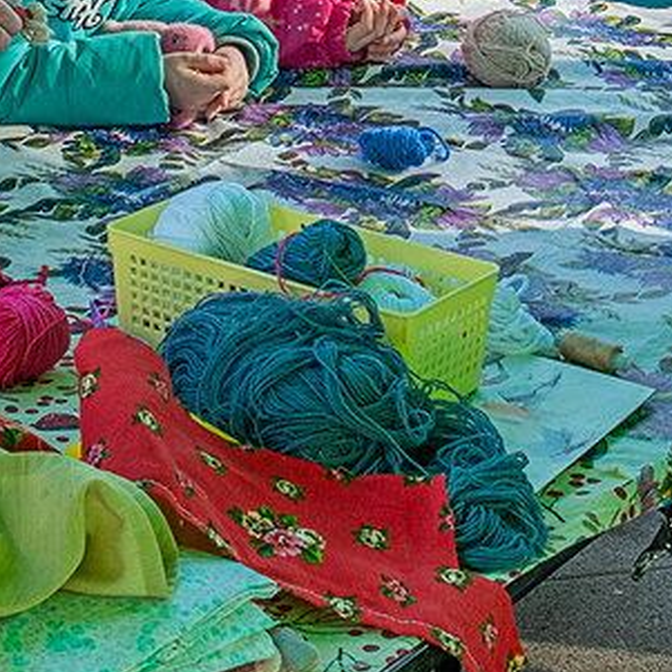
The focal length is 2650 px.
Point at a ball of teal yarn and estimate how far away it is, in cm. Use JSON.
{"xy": [351, 409], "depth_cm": 185.9}
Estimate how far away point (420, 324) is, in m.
1.991
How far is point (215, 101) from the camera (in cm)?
275.8
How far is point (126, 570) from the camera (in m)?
1.740
